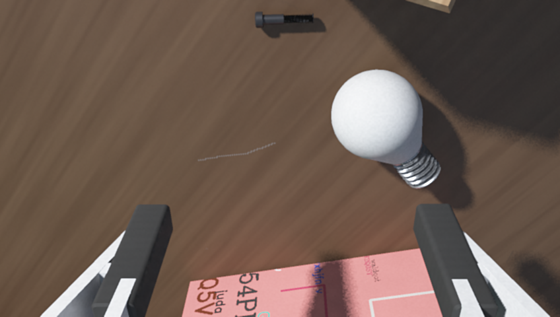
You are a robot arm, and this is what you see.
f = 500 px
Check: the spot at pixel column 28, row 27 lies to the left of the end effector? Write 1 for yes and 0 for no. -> 1
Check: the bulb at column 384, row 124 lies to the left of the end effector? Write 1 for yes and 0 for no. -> 0
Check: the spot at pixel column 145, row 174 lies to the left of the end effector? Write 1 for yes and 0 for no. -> 1
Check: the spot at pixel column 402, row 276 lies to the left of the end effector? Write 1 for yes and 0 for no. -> 0
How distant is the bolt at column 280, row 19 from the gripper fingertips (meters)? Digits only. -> 0.058
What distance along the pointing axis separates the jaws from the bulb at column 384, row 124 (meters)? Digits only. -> 0.020
